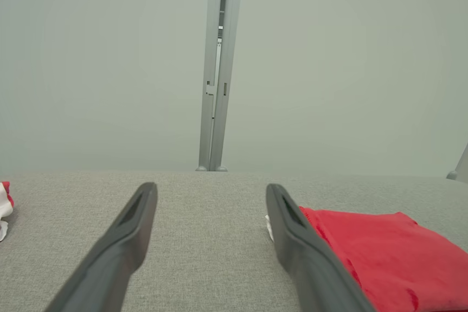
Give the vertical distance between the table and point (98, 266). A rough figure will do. It's 171 millimeters up.
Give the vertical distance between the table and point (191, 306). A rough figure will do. Its height is 0 millimeters.
